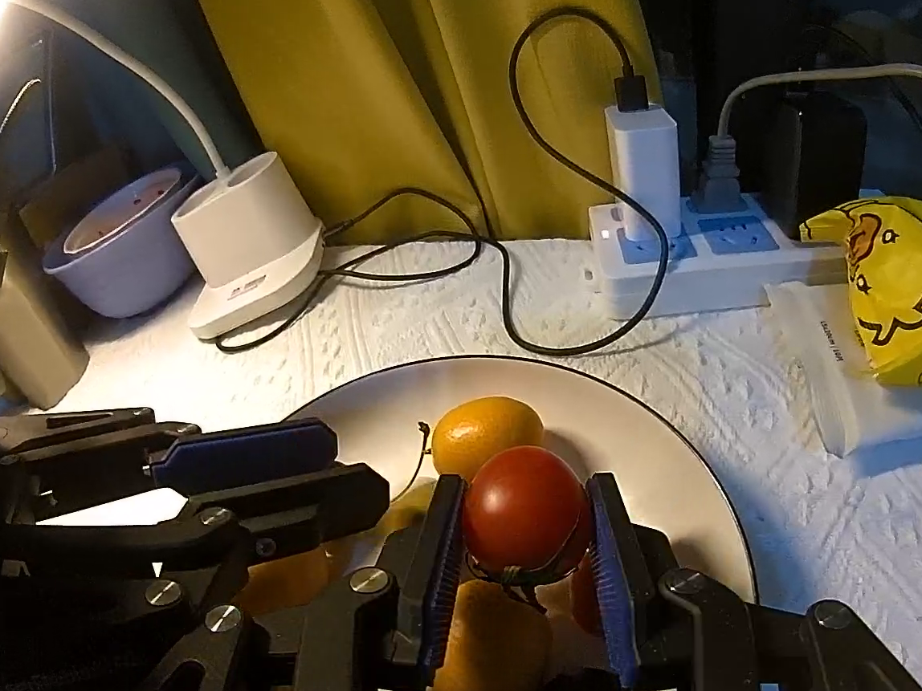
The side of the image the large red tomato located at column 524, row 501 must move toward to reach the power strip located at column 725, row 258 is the right.
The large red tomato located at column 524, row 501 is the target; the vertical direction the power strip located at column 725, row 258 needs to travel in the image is down.
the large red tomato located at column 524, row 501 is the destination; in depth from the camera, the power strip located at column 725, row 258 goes closer
